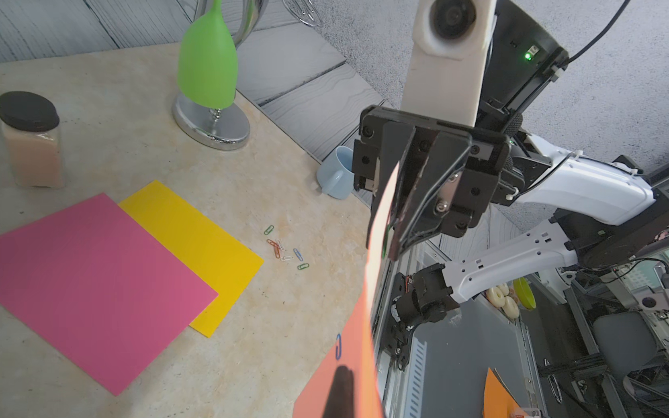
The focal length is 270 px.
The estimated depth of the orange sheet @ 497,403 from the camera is 59.3 centimeters.
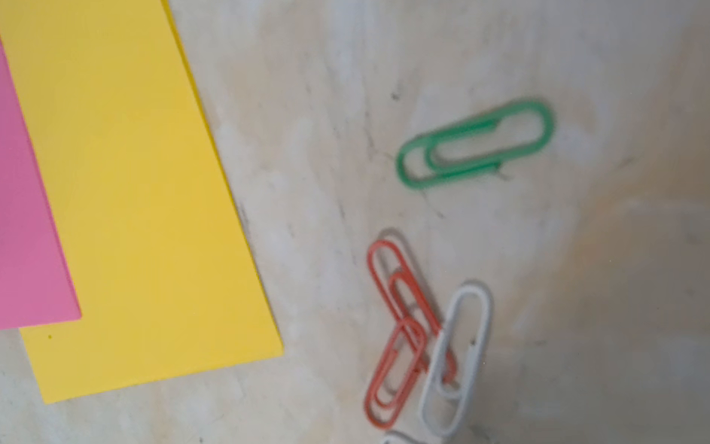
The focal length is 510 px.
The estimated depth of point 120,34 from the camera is 13.2 centimeters.
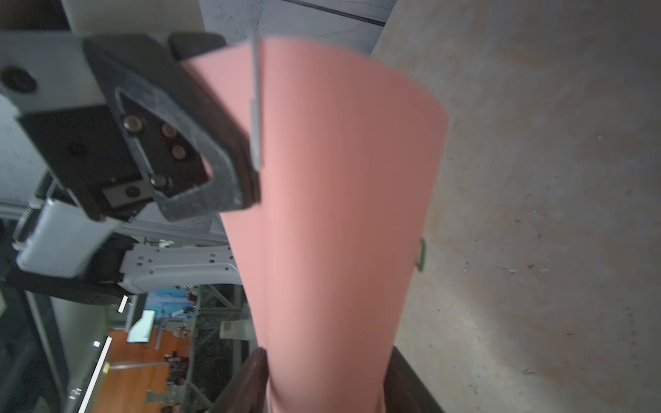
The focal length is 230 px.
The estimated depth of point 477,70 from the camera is 27.0 centimeters.
